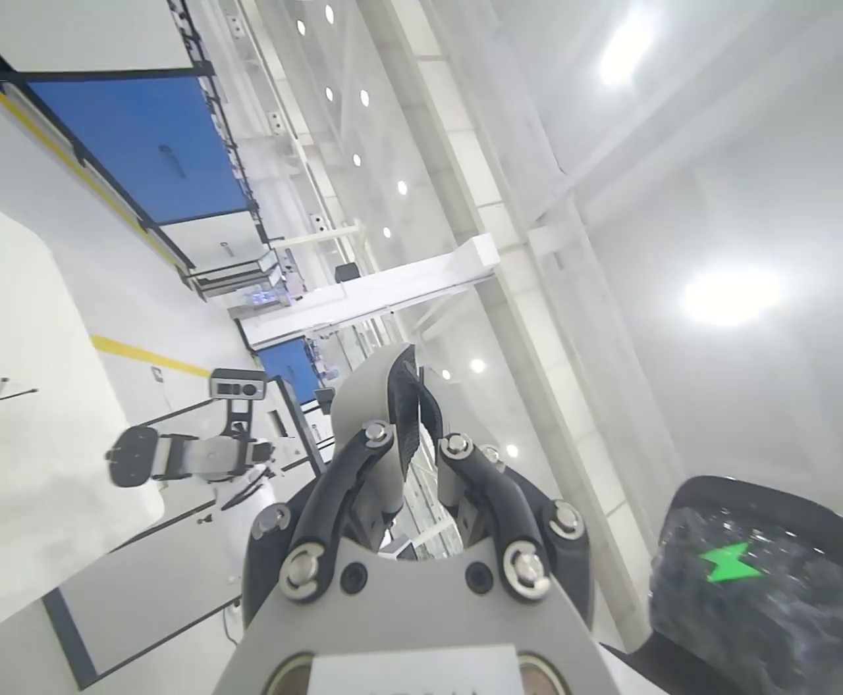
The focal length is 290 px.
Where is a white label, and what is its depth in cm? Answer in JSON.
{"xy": [463, 669], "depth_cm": 4.7}
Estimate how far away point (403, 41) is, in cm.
335.6
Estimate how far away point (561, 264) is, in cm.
321.5
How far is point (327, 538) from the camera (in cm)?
6.3
